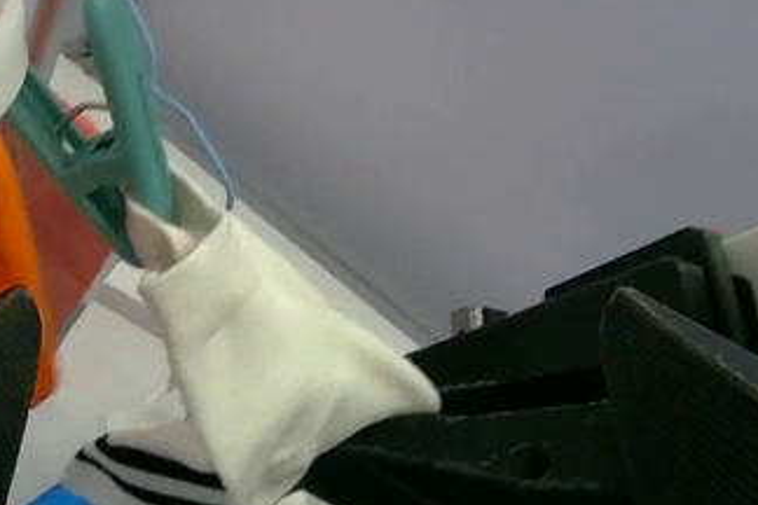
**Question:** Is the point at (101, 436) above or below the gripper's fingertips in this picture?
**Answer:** The point at (101, 436) appears below the gripper's fingertips in the picture.

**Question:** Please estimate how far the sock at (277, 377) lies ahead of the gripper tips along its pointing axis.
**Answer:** 1.5 cm in the pointing direction.

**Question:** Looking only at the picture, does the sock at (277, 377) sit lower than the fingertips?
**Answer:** Yes.

